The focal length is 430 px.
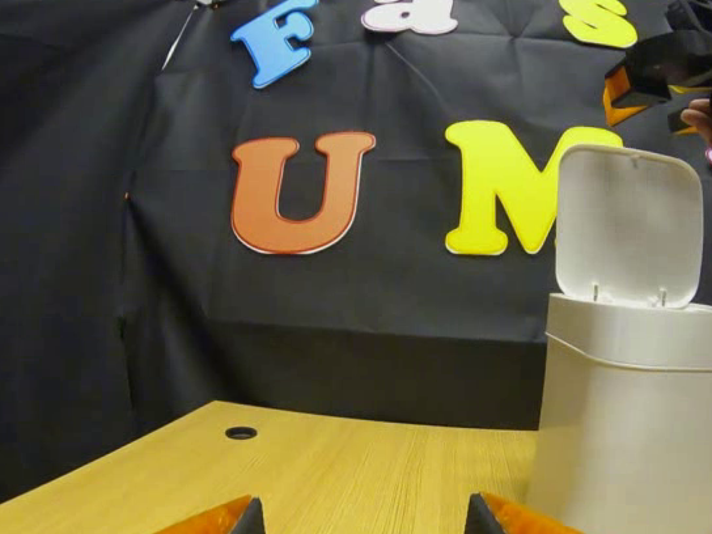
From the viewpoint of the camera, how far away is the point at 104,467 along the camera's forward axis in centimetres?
42.4

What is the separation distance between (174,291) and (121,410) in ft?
1.088

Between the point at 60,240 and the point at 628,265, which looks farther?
the point at 60,240

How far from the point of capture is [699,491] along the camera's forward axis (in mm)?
206

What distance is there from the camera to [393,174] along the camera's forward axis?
30.22 inches

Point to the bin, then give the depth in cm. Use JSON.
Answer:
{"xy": [649, 432], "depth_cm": 21.9}

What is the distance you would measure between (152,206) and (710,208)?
1.132 m

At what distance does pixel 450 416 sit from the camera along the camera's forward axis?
66.3cm

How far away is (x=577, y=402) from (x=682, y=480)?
0.125 metres

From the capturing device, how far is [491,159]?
0.719m

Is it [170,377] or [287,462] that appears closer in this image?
[287,462]

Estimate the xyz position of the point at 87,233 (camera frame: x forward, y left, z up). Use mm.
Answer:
(751, 560, 104)

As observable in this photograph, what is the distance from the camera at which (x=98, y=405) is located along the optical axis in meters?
0.729

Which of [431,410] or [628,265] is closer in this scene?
[628,265]

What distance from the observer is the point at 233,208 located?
0.819 metres

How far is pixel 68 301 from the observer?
0.703 meters

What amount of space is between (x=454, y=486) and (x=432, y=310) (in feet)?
1.106

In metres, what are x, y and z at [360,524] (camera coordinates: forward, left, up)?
(0.351, -0.003, -0.294)

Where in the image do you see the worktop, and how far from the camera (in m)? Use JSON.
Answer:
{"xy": [348, 484], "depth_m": 0.441}

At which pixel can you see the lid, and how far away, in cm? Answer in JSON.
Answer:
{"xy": [630, 223], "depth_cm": 37.7}
